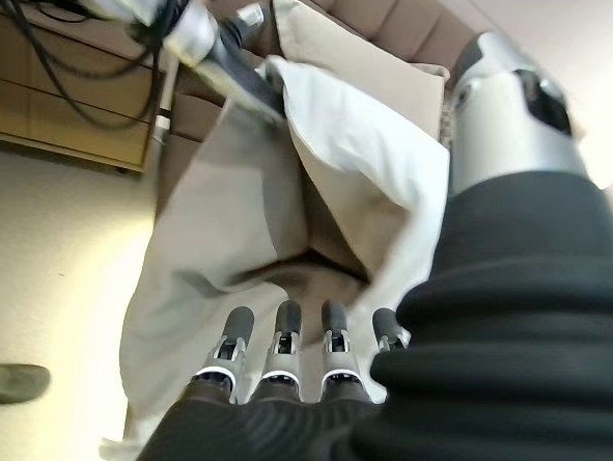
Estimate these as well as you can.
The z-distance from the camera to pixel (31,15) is 66 cm.
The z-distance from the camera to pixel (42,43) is 70 cm.
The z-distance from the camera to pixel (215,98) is 104 cm.
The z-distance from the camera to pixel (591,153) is 208 cm.
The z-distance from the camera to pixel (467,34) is 129 cm.
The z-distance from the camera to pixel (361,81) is 96 cm.
